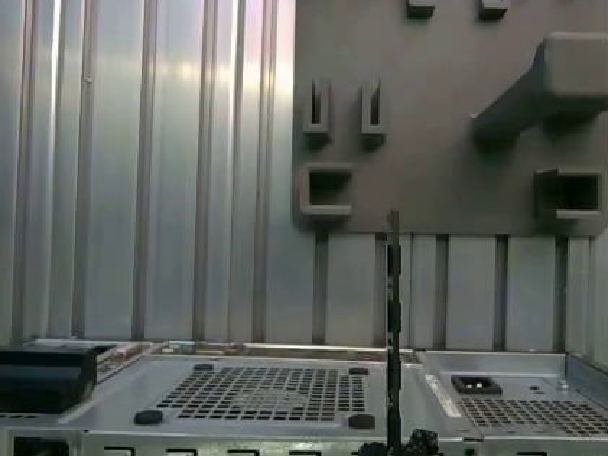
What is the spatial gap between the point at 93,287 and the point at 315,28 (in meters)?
0.222

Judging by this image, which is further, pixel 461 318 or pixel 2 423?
pixel 461 318

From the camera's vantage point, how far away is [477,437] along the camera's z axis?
0.659 feet

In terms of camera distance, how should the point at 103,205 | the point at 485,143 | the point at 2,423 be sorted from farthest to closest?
the point at 103,205, the point at 485,143, the point at 2,423

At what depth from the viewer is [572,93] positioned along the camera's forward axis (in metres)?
0.223

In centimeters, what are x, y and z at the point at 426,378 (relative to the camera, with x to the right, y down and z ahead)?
(6.3, 7.7, 28.9)

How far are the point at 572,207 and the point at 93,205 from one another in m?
0.306

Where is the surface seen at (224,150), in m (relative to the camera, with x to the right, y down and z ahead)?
(-0.051, -0.050, 0.381)

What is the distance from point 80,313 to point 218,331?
9.1 centimetres

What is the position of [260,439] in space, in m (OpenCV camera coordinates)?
(-0.015, 0.076, 0.206)

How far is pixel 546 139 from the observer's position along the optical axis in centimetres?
35.9

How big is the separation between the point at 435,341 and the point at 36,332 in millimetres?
260

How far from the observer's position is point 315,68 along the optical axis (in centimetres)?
37.1

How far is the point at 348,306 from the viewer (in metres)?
0.373

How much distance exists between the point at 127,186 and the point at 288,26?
14.8 centimetres

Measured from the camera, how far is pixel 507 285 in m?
0.366

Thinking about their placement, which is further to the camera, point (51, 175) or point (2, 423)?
point (51, 175)

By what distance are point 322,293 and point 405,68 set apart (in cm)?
15.6

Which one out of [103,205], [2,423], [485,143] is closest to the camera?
[2,423]

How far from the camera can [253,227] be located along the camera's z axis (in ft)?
1.242

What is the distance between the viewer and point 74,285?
386mm

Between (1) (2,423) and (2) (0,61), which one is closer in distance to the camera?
(1) (2,423)

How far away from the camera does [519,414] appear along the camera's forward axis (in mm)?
271
